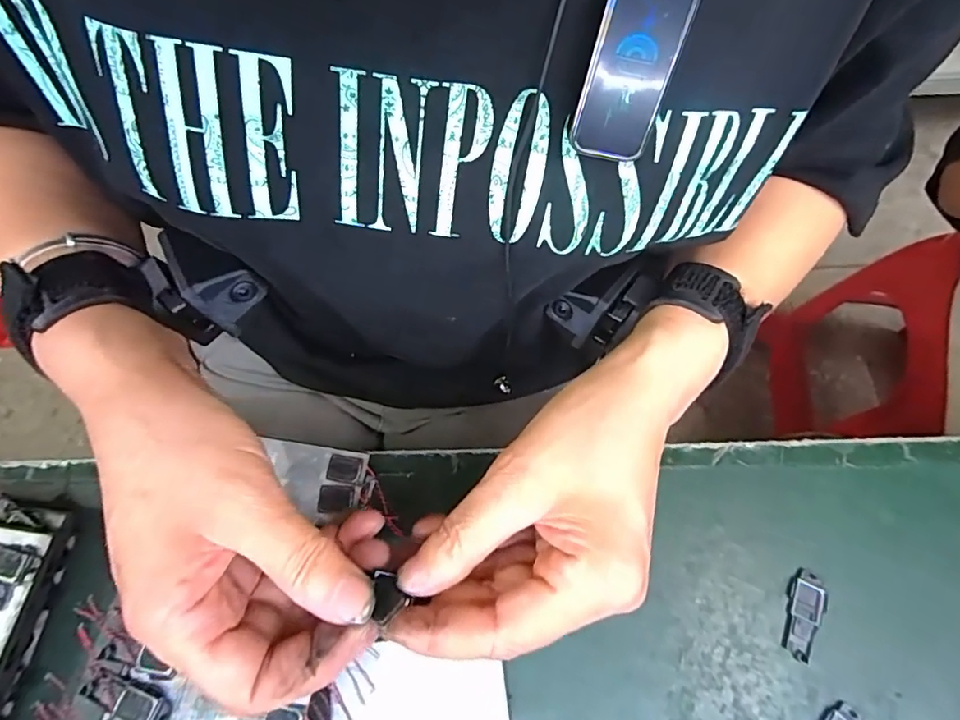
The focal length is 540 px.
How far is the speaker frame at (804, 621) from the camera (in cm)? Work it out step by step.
Endpoints: (809, 571), (800, 661)
Actual size: about 4.4 cm
Apparent size = sqrt((809 - 800)^2 + (661 - 571)^2) = 90 px
Distance = focal length * actual size / apparent size = 540 * 4.4 / 90 = 26.4 cm
